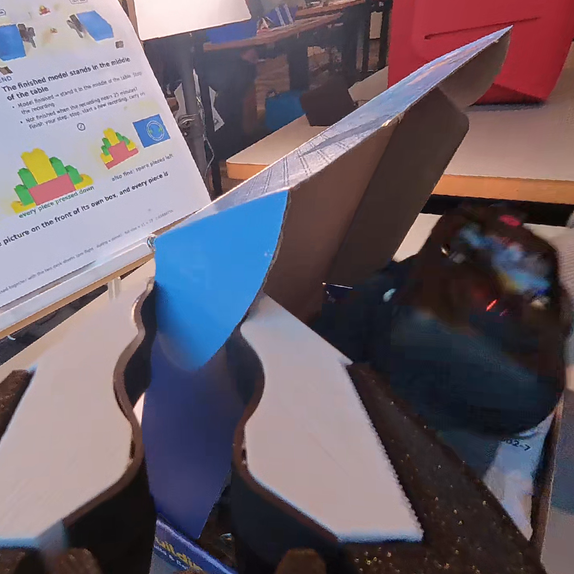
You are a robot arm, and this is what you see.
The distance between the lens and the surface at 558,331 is 145 millimeters.
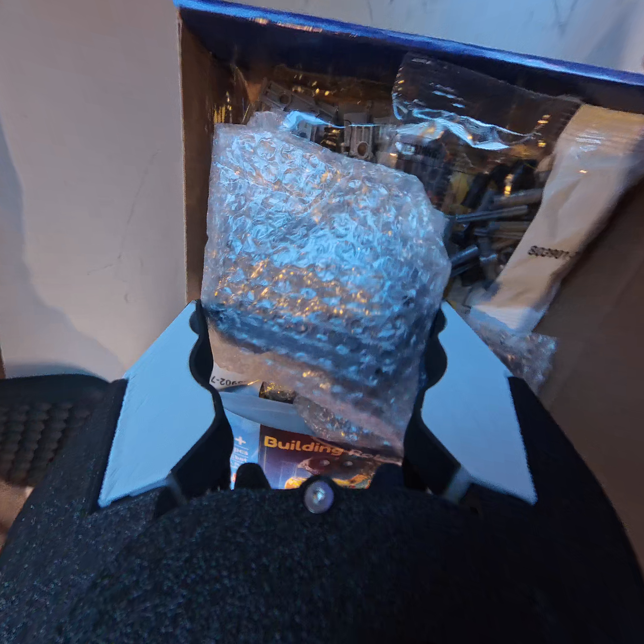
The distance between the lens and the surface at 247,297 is 118 millimeters.
